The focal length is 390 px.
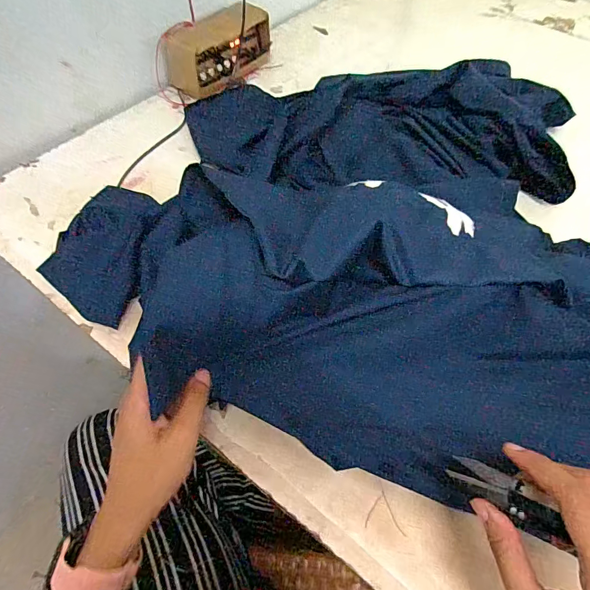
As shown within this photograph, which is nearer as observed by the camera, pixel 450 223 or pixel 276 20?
pixel 450 223

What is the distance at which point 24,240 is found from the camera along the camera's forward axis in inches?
18.62

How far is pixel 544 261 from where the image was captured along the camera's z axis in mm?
369

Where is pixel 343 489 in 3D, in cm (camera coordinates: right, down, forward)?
(4.1, 16.6, 33.2)

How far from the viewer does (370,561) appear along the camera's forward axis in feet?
1.004

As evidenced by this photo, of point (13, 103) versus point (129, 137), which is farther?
point (129, 137)

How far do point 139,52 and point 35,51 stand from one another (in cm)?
15.1

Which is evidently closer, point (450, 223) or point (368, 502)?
point (368, 502)

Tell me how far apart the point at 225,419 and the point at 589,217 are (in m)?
0.523

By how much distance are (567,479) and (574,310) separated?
19.2cm

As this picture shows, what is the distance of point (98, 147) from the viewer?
568 millimetres

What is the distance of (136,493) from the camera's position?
270 mm

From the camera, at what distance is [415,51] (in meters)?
0.743

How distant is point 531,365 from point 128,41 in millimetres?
670

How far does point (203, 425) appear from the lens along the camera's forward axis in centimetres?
35.6

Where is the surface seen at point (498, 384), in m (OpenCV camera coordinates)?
(0.183, 0.080, 0.345)

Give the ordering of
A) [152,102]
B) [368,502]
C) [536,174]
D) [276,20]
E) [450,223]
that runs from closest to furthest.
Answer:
[368,502], [450,223], [536,174], [152,102], [276,20]

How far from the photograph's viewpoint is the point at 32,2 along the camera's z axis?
0.452 metres

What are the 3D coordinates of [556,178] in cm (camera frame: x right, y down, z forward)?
(33.0, -14.7, 48.4)

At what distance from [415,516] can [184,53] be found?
27.72 inches

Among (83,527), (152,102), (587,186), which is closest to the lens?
(83,527)

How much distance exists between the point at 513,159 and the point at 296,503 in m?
0.484

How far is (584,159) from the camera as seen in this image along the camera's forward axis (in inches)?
23.05
